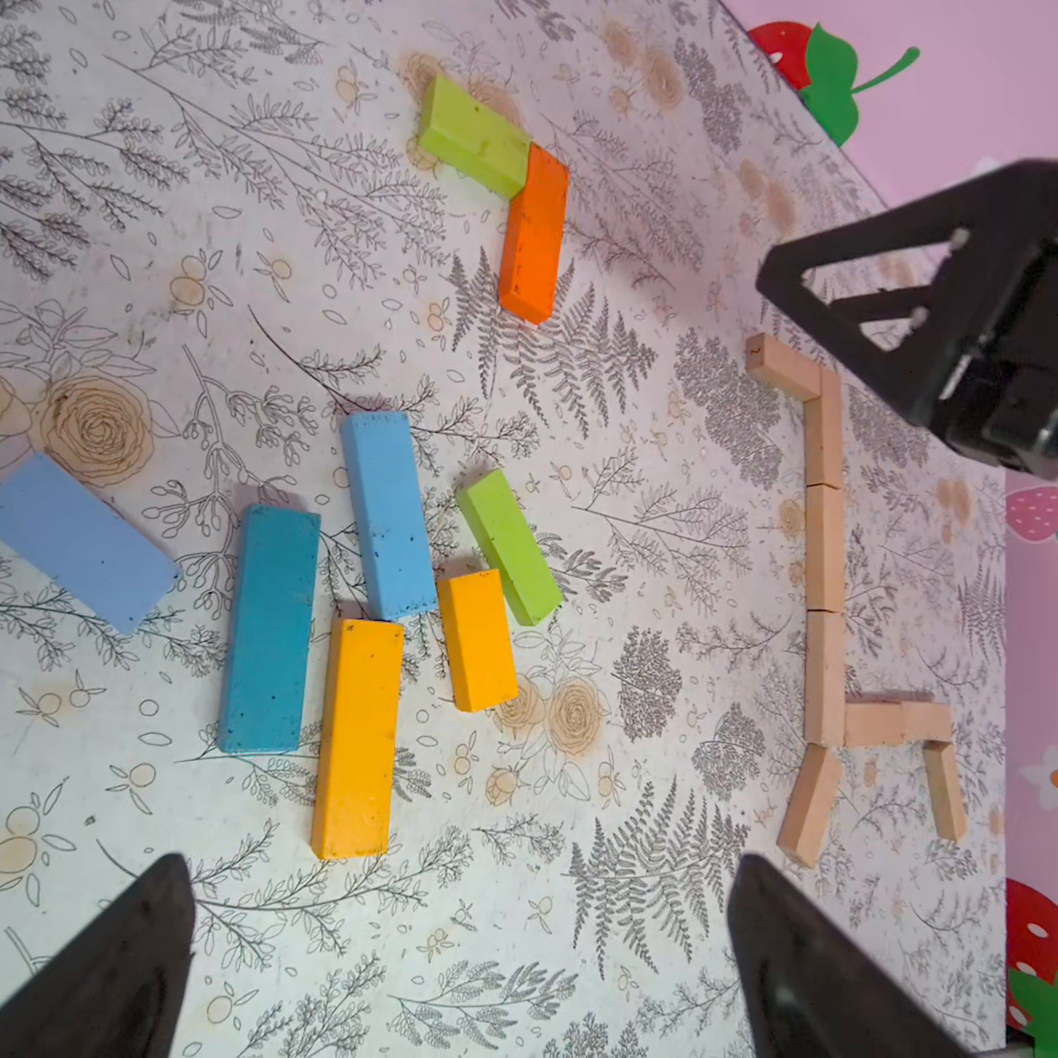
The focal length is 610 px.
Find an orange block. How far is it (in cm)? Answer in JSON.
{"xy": [535, 212], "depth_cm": 33.1}
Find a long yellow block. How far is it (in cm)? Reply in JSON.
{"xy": [353, 811], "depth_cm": 24.9}
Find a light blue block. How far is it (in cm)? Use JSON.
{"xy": [377, 433], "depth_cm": 27.2}
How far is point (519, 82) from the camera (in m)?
0.351
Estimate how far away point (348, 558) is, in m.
0.273
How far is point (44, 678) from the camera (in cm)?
21.1
